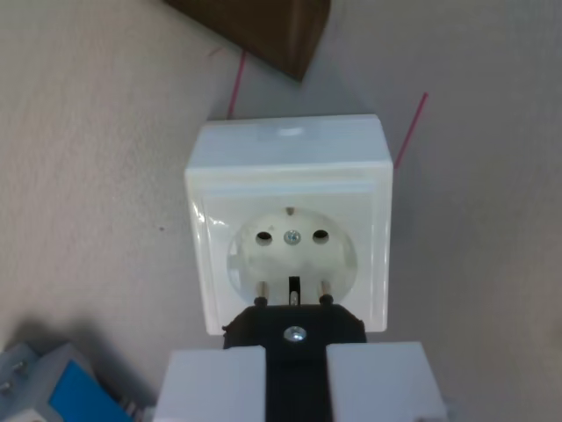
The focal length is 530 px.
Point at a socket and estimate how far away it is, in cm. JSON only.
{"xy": [290, 195], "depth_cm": 15.1}
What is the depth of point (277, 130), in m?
0.178
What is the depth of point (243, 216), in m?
0.155
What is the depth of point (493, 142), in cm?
19.5
